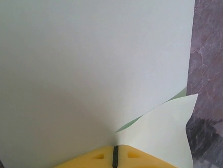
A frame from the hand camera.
In camera coordinates, the paper at column 78, row 49 has a depth of 64 mm.
Taking depth into account, the surface at column 204, row 70 and the paper at column 78, row 49 are 100 mm apart.
Of the surface at column 204, row 70 and the surface at column 104, row 166, nearest the camera position is the surface at column 104, row 166.
The vector from the surface at column 106, row 129 to the surface at column 18, row 104 has a length of 41 mm.
The surface at column 79, row 139 lies at roughly 78 mm from the camera.
